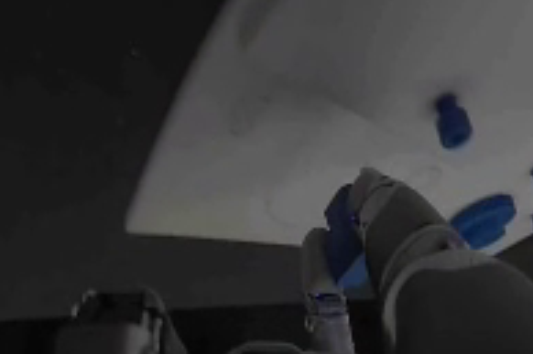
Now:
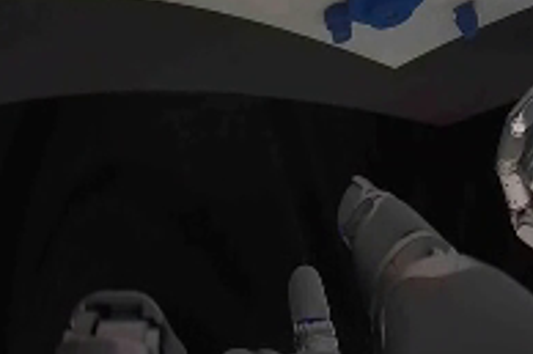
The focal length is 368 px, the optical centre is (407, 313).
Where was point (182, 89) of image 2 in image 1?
[289, 304]
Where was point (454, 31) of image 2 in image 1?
[530, 231]
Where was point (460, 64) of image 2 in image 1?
[530, 252]
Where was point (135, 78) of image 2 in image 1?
[251, 299]
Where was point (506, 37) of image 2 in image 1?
out of view
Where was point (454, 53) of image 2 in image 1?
[530, 248]
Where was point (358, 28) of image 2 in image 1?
hidden
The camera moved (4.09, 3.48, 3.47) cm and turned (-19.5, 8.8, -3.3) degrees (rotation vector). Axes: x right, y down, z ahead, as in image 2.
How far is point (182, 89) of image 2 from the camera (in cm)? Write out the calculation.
Match in image 1: (289, 304)
Lens distortion: too large to triangulate
Estimated depth ≈ 27.6 cm
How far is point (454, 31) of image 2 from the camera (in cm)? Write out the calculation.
Match in image 1: (530, 231)
Lens distortion: too large to triangulate
Estimated depth ≈ 34.7 cm
